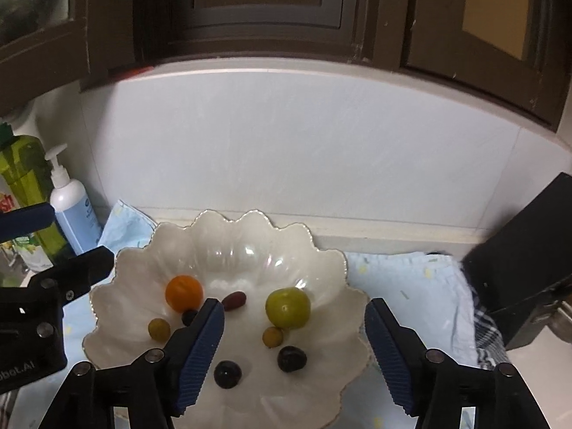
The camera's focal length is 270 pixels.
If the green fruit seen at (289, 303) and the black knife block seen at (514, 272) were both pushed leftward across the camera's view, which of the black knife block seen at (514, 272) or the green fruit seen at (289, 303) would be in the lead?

the green fruit

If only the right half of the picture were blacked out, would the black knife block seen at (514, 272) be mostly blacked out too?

yes

